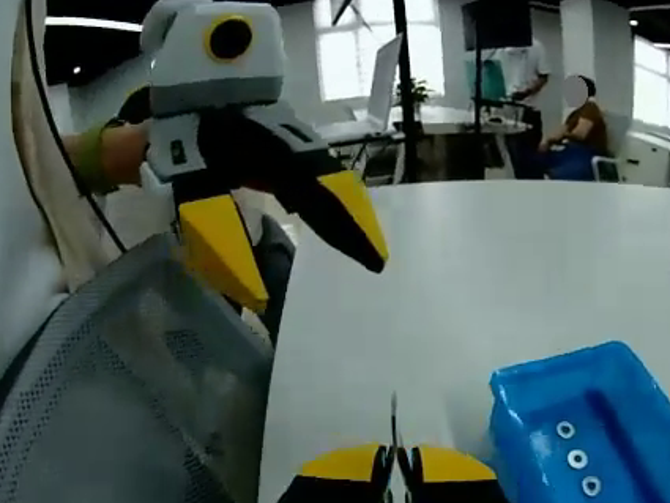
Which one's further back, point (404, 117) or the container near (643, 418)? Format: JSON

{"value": "point (404, 117)"}

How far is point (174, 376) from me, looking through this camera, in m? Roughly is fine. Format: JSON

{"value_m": 0.23}

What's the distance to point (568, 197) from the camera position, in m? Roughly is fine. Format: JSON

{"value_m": 0.58}

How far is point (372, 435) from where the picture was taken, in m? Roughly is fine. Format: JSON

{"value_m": 0.21}

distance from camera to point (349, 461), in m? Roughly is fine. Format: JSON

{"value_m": 0.08}

